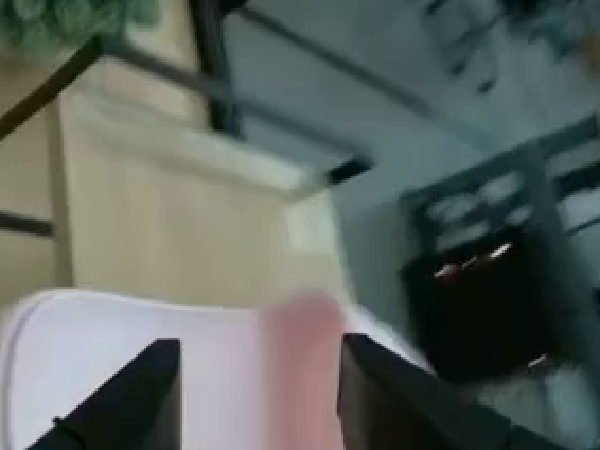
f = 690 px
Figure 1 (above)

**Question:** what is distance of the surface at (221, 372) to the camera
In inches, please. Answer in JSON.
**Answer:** {"estimate_in": 10.1}

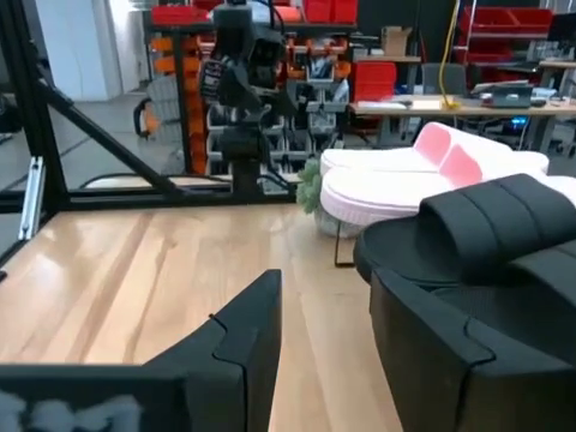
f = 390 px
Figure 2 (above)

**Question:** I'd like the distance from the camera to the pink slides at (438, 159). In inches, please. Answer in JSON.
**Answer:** {"estimate_in": 16.6}

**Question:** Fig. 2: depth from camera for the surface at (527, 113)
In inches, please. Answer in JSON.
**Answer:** {"estimate_in": 90.4}

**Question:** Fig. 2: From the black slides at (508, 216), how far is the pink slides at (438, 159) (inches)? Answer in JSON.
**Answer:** {"estimate_in": 7.8}

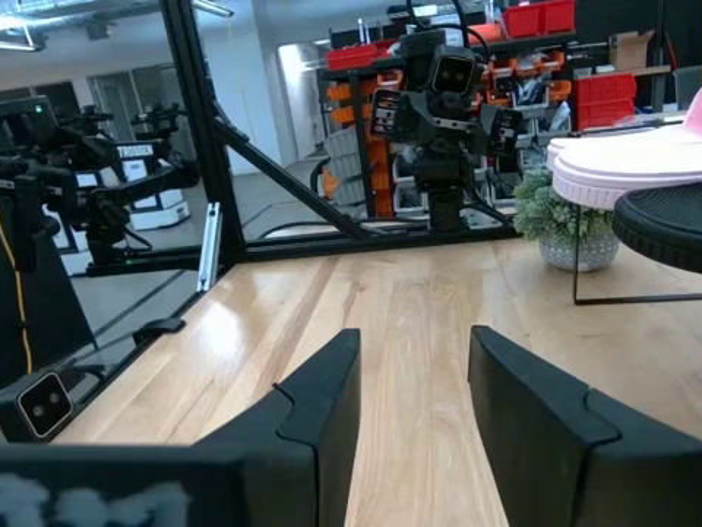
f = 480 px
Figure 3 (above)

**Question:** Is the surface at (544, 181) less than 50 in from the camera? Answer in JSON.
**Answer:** {"estimate": true}

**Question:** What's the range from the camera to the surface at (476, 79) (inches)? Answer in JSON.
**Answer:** {"estimate_in": 22.3}

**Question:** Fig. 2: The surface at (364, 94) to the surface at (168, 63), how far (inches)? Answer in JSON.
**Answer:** {"estimate_in": 49.7}

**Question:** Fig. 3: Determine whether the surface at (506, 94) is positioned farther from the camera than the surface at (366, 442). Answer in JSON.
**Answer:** {"estimate": true}

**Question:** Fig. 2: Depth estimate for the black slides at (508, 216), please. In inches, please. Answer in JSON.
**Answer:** {"estimate_in": 9.2}

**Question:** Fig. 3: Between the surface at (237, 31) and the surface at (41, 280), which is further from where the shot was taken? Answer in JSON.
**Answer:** {"estimate": "surface at (237, 31)"}

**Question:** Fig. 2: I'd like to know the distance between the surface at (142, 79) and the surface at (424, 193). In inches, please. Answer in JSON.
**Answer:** {"estimate_in": 231.1}

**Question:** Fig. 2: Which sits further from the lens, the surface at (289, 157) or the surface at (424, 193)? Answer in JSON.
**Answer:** {"estimate": "surface at (289, 157)"}

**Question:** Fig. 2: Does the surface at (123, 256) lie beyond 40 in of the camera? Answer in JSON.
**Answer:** {"estimate": false}

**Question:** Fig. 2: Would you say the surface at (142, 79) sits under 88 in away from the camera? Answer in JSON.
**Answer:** {"estimate": false}

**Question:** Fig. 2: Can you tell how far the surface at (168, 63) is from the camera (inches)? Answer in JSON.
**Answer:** {"estimate_in": 97.2}

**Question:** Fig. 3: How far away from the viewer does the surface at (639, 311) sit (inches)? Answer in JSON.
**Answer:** {"estimate_in": 18.1}

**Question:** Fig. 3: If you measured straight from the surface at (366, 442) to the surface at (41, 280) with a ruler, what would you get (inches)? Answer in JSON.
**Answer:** {"estimate_in": 91.2}

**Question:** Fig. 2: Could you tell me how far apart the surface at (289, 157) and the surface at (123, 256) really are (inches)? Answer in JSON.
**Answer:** {"estimate_in": 72.0}

